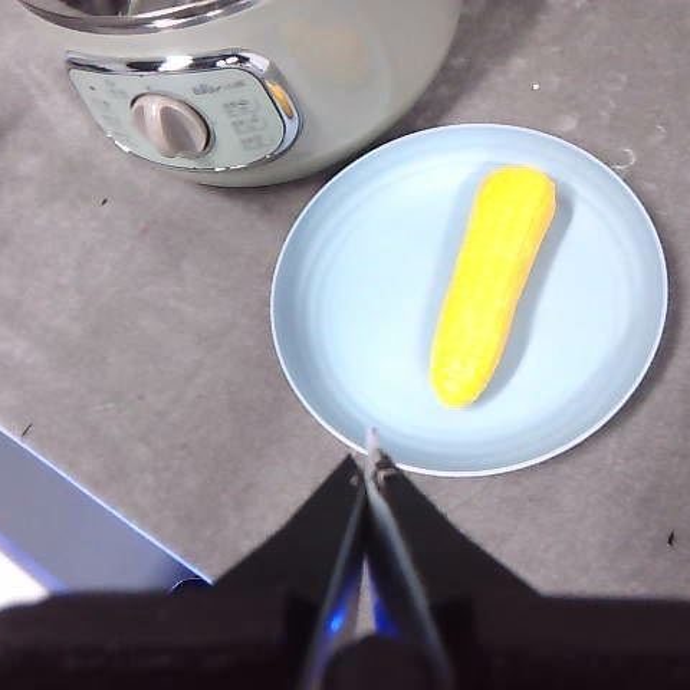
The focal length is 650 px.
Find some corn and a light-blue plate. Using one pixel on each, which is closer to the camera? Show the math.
Corn: at (515, 200), depth ~ 33.0 cm
Light-blue plate: at (364, 266), depth ~ 36.8 cm
Comparison: 33.0 < 36.8
Closer to the camera: corn
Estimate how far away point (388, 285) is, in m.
0.361
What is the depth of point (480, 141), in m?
0.368
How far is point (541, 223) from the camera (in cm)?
33.2
